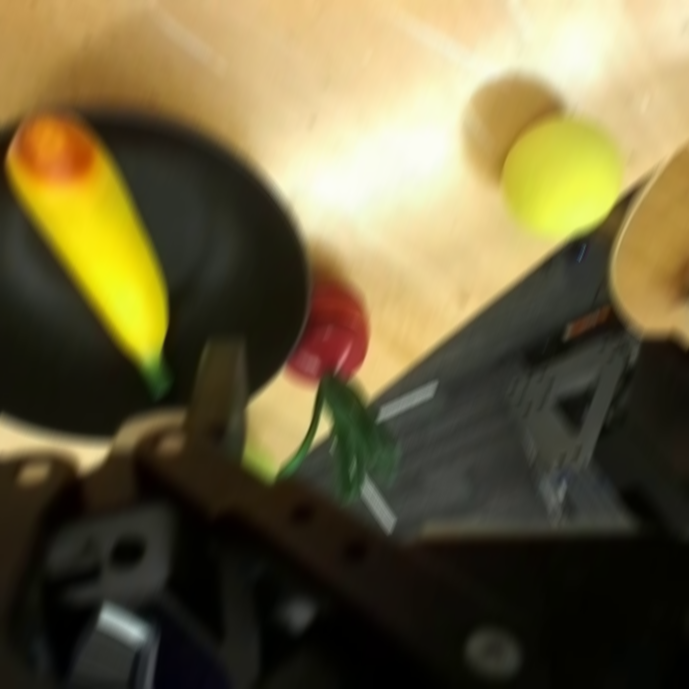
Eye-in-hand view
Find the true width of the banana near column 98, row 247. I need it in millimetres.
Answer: 34mm
